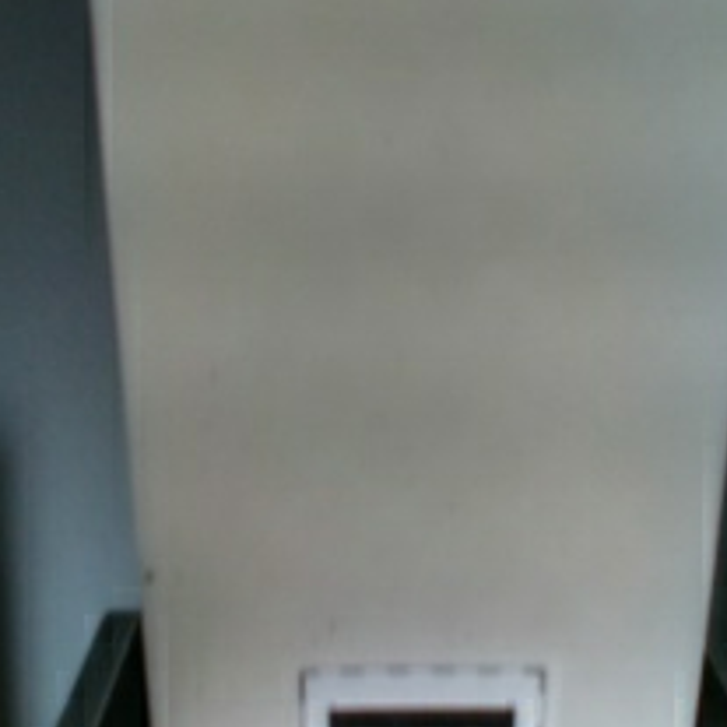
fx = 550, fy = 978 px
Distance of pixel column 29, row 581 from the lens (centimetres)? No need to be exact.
16 cm or so.

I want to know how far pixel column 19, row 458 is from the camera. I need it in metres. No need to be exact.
0.15 m.

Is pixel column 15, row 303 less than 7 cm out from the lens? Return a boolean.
false

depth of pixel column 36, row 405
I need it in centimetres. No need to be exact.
Looks like 15 cm.

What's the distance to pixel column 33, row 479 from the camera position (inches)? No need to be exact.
Estimated at 6 in.

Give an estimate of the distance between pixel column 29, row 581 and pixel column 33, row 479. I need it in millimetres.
roughly 18 mm

